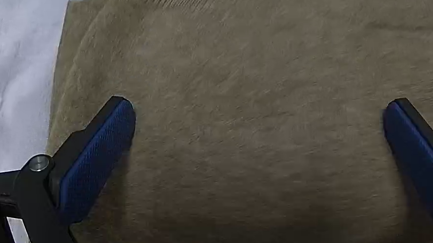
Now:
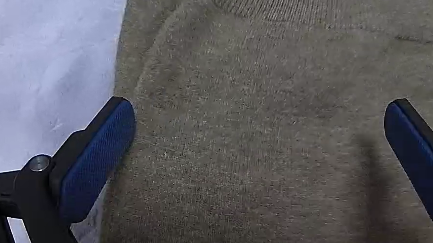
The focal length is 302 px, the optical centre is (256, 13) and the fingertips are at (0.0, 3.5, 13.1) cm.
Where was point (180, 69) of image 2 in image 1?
[105, 74]
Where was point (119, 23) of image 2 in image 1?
[60, 32]
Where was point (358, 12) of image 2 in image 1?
out of view
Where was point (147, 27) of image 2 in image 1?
[81, 32]
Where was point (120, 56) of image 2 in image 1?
[57, 66]
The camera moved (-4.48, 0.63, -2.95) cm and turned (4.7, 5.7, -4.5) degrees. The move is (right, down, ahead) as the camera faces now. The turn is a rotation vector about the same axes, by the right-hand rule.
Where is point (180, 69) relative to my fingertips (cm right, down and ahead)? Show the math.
Same point in image 1: (105, 74)
Lens distortion: too large to triangulate
Depth by eye ≈ 13.7 cm
Right of the camera ≈ -3.6 cm
Down from the camera ≈ 2.7 cm
From the fingertips = (right, down, depth) - fingertips = (-3.6, 2.7, 13.7) - (0.0, 3.5, 13.1) = (-3.6, -0.8, 0.6) cm
Between the fingers? maybe
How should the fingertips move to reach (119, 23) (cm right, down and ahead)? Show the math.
Same point in image 1: (60, 32)
Lens distortion: too large to triangulate
Depth by eye ≈ 16.6 cm
Right of the camera ≈ -8.2 cm
Down from the camera ≈ 0.6 cm
From the fingertips = (right, down, depth) - fingertips = (-8.2, 0.6, 16.6) - (0.0, 3.5, 13.1) = (-8.2, -2.9, 3.5) cm
Between the fingers? no
